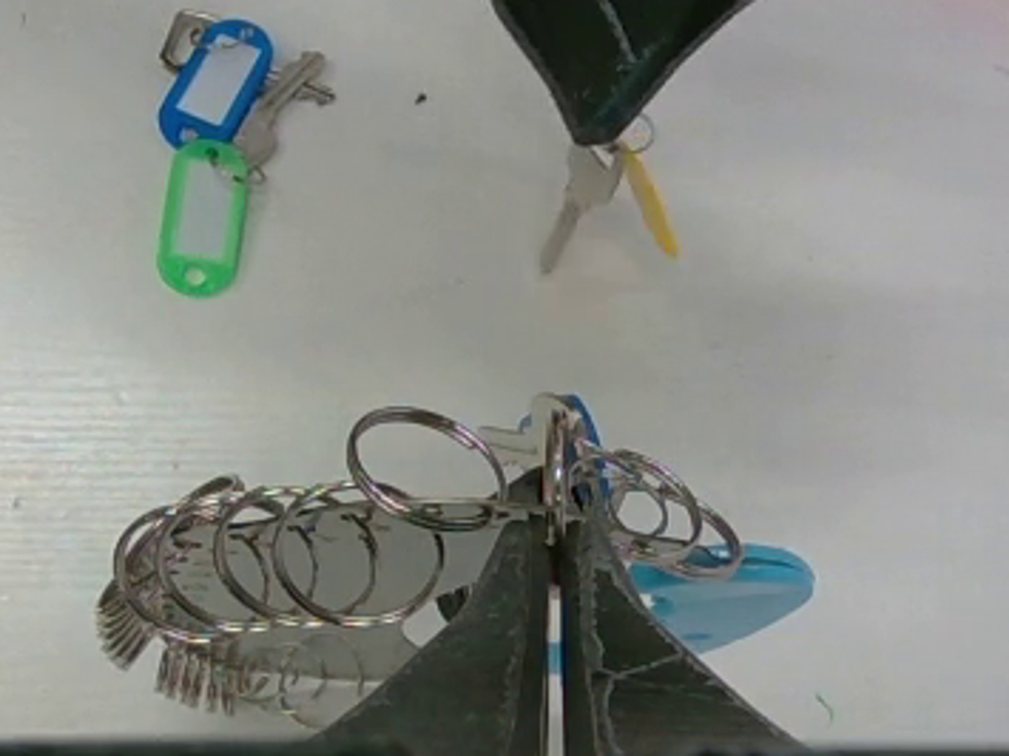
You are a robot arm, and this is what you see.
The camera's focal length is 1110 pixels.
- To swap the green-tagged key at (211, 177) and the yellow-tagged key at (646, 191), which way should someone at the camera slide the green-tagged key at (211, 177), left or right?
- right
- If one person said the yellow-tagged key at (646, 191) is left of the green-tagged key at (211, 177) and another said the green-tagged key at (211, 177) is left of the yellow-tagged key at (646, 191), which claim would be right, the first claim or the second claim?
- the second claim
